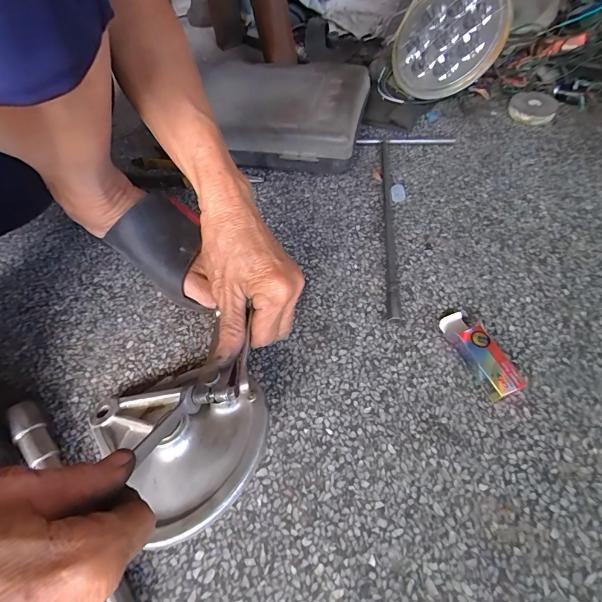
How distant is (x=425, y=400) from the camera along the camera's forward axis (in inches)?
11.90

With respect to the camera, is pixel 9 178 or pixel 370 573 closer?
pixel 370 573

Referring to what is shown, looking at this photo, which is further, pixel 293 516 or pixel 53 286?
pixel 53 286

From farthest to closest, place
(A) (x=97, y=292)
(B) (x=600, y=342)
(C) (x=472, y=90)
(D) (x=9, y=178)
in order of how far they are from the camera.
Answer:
(C) (x=472, y=90), (A) (x=97, y=292), (B) (x=600, y=342), (D) (x=9, y=178)

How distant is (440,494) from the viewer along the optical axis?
0.27 m

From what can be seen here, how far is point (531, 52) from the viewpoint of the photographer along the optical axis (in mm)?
573

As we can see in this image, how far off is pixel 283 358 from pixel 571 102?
657 millimetres

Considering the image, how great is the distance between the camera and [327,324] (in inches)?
13.61

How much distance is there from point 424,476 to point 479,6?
617 millimetres

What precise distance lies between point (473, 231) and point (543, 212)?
9.7 cm

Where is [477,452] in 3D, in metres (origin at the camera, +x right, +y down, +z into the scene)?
(0.145, 0.125, 0.281)

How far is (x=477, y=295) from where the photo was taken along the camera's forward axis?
35.7 centimetres

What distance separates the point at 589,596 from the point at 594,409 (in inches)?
5.44

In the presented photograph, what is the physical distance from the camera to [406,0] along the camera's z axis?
0.61 metres

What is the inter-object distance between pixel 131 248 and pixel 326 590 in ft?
1.07

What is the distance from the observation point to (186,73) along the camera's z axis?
0.26 meters

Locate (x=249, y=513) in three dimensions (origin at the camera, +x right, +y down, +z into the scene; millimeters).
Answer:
(-40, 164, 265)

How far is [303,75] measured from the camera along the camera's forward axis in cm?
49.0

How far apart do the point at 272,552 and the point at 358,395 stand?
0.14m

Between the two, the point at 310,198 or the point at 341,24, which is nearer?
the point at 310,198

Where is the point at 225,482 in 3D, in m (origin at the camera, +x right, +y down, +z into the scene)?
(-0.048, 0.116, 0.218)

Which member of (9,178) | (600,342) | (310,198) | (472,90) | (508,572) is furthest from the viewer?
(472,90)

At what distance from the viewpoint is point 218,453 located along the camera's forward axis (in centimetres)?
23.3
